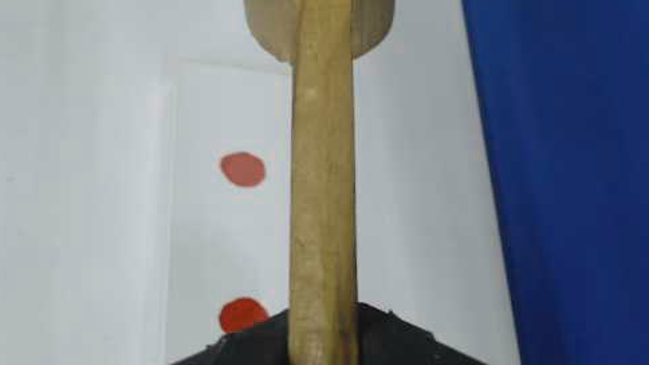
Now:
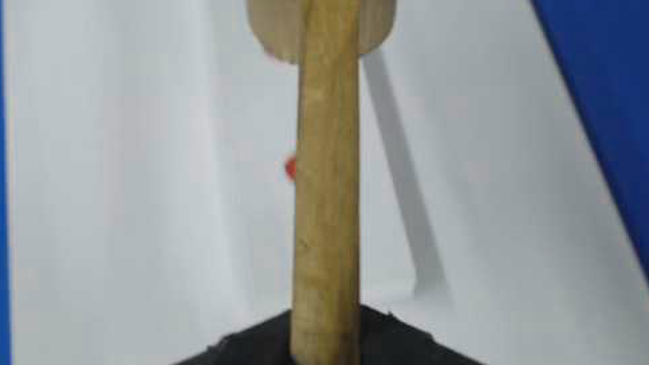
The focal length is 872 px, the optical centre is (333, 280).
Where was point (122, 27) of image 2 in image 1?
[67, 240]
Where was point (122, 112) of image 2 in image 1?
[47, 353]
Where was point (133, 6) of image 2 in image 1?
[85, 215]
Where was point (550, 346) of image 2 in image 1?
out of view
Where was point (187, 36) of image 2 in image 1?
[139, 268]
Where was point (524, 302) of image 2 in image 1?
out of view
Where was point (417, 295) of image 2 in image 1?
out of view
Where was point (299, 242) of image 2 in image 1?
moved
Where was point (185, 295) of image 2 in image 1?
out of view
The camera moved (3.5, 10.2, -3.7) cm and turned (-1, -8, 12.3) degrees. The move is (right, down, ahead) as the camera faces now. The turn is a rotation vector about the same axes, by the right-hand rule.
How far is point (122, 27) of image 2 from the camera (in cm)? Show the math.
In image 1: (67, 240)
Lens distortion: small
Corrected for the turn = (67, 240) rotated by (1, 8, -12.3) degrees = (191, 269)
Shift in y = 269 - 27 = 242 px
Pixels from centre = 269 - 280 = -11 px
Depth = (focal length * move down - pixels from centre * move ahead) / shift = (872 * 10.2 - (-11) * (-3.7)) / 242 = (8894.4 - 40.7) / 242 = 8853.7 / 242 = 36.6 cm
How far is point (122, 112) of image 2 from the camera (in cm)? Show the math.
In image 1: (47, 353)
Lens distortion: small
Corrected for the turn = (47, 353) rotated by (1, 8, -12.3) degrees = (196, 380)
Shift in y = 380 - 112 = 268 px
Pixels from centre = 380 - 280 = 100 px
Depth = (focal length * move down - pixels from centre * move ahead) / shift = (872 * 10.2 - 100 * (-3.7)) / 268 = (8894.4 - (-370)) / 268 = 9264.4 / 268 = 34.6 cm
